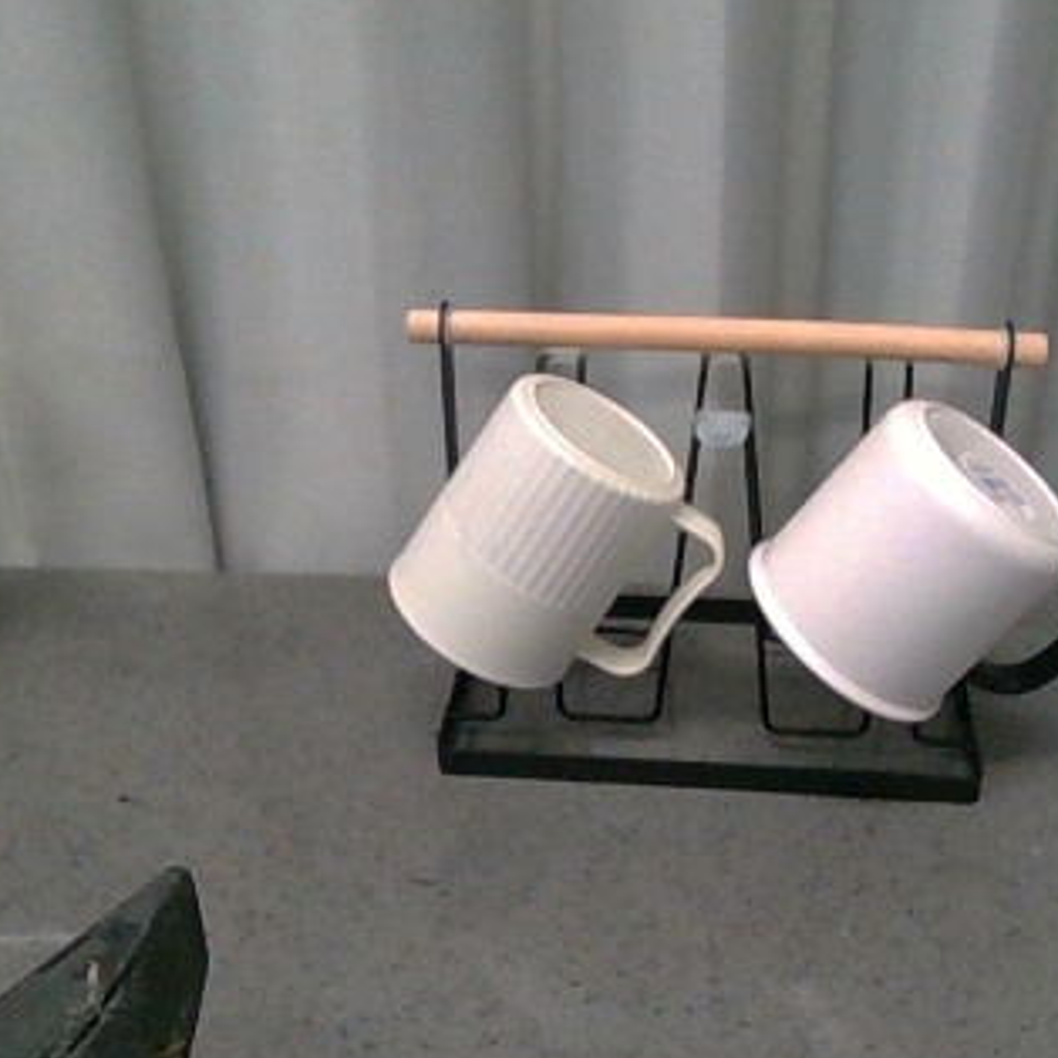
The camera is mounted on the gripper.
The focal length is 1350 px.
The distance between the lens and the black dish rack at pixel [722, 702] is 60.4 cm.
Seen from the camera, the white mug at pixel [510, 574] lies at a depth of 48.9 cm.
